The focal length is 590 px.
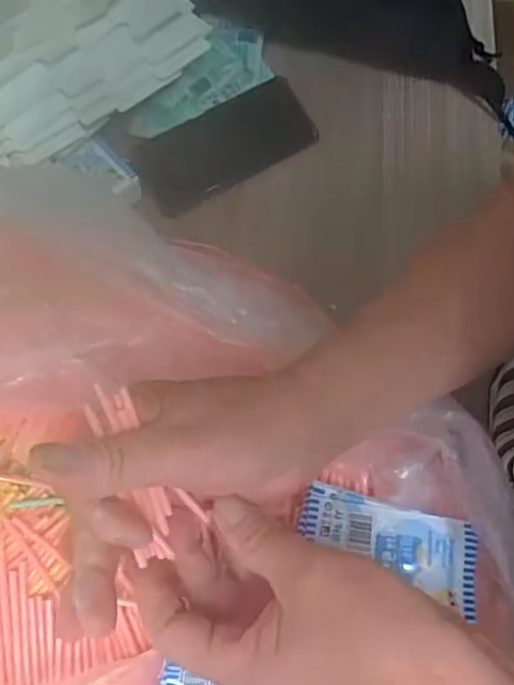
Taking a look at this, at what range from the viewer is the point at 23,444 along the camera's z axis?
0.338m

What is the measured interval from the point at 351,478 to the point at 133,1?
45.8cm

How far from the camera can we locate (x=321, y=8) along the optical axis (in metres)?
0.570

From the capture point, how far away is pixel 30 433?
1.106 ft

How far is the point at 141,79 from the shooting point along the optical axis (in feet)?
1.796

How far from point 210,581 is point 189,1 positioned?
549mm

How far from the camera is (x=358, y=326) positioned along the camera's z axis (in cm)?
30.1

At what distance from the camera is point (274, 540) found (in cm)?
25.0

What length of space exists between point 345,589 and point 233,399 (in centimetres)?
9.0

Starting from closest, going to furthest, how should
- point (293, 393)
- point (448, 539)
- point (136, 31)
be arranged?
point (293, 393)
point (448, 539)
point (136, 31)

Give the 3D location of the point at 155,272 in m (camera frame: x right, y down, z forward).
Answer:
(-0.056, -0.038, 0.335)

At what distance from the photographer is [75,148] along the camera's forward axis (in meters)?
0.539

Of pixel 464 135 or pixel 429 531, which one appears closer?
pixel 429 531

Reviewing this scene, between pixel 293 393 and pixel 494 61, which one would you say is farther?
pixel 494 61

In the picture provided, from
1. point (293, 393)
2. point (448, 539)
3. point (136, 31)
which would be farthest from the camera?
point (136, 31)

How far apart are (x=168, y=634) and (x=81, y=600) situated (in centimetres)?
4.2

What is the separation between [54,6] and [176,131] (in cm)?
14.3

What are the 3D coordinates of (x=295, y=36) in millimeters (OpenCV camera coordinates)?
(39, -293, 591)

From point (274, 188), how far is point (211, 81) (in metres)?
0.115

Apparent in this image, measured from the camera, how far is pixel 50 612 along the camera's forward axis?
0.306m

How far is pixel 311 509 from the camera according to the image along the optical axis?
0.333m

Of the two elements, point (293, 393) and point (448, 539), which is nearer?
point (293, 393)

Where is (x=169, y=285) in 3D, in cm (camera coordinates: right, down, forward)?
(-4.8, -3.0, 33.0)
